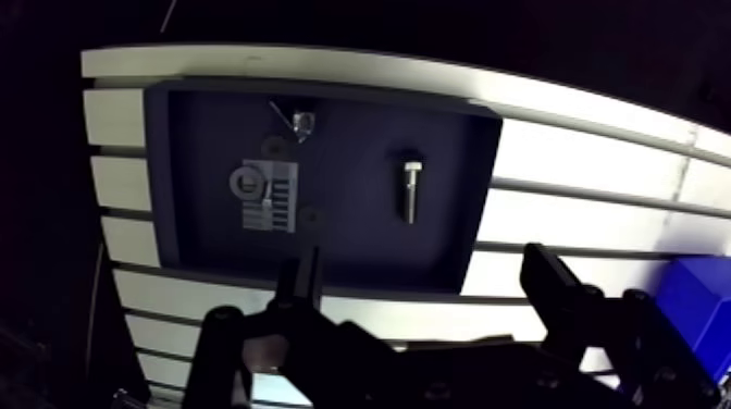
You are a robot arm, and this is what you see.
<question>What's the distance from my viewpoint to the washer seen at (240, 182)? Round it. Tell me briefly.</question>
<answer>Around 0.27 m.</answer>
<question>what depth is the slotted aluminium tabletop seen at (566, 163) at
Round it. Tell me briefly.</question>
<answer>Depth: 0.26 m.</answer>
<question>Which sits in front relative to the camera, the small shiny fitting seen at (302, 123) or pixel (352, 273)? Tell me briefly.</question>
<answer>Pretty sure it's the small shiny fitting seen at (302, 123).</answer>
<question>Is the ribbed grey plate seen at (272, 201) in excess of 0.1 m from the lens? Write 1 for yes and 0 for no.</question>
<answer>1</answer>
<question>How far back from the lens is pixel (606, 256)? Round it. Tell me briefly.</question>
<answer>Somewhere near 0.30 m.</answer>
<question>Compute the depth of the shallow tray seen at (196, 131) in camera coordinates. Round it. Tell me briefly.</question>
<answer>About 0.25 m from the camera.</answer>
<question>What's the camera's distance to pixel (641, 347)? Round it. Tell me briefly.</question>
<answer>That's 0.10 m.</answer>
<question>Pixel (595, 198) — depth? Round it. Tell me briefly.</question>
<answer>About 0.28 m.</answer>
